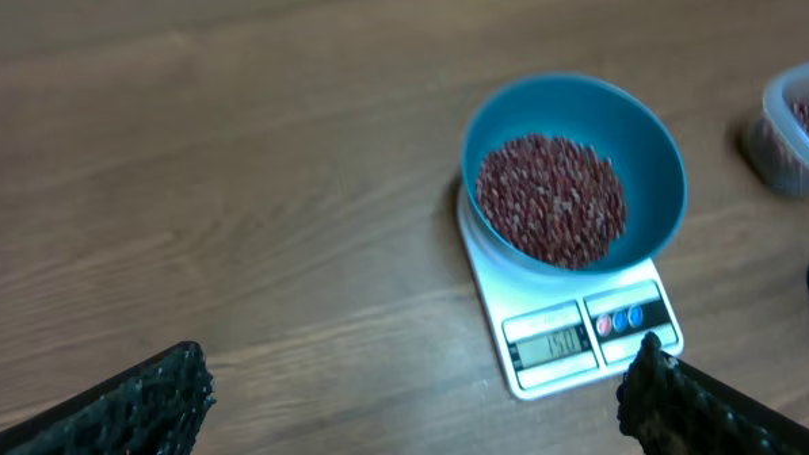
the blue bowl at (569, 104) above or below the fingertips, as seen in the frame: Above.
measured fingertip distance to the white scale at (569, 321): 30 centimeters.
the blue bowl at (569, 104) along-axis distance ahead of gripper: 30 centimeters.
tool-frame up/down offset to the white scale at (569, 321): 17 centimeters down.
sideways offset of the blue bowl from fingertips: 12 centimeters right.
